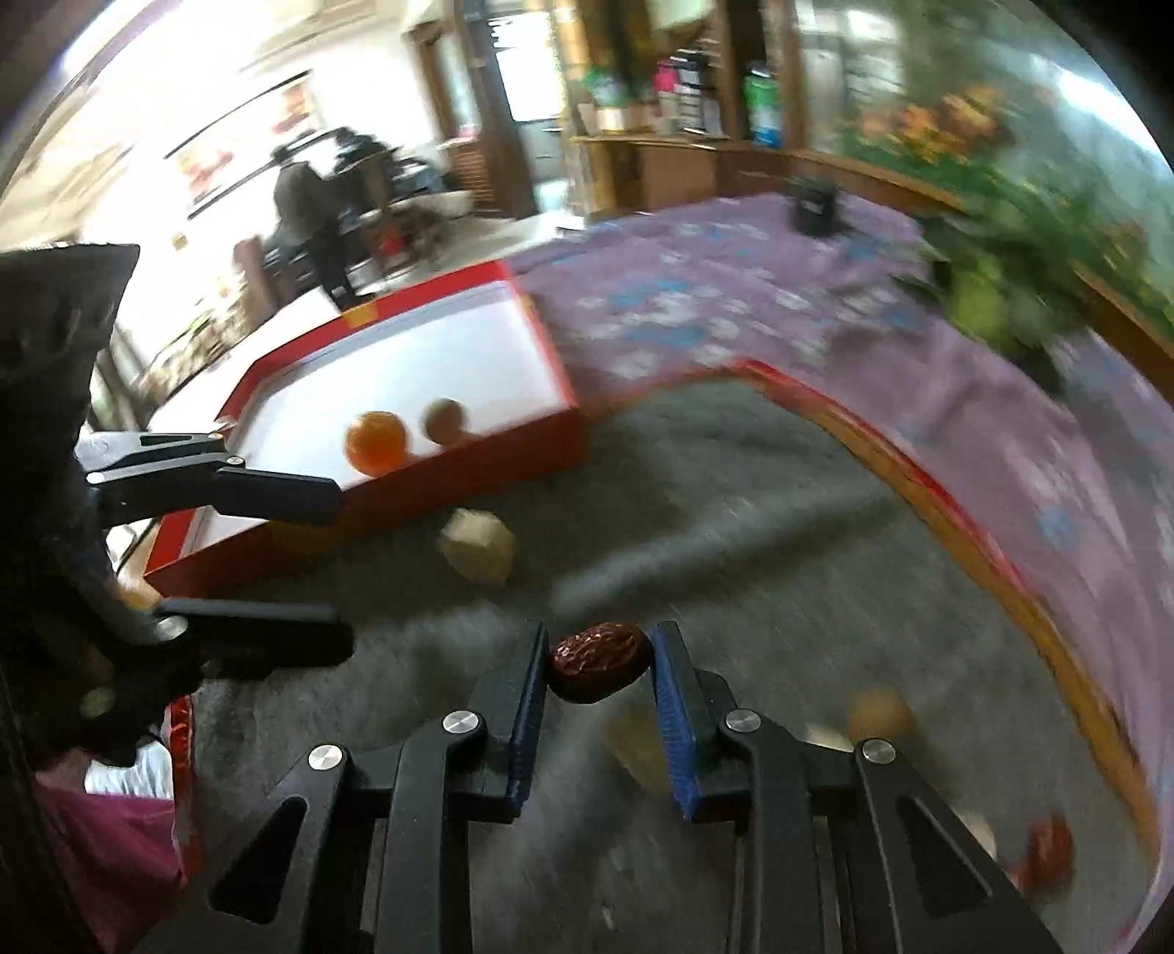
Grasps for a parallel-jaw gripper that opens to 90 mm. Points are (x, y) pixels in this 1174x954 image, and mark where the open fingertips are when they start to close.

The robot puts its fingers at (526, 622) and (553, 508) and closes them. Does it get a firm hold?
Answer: No

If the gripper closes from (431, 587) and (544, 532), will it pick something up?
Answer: Yes

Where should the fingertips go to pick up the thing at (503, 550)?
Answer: [[464, 604], [502, 515]]

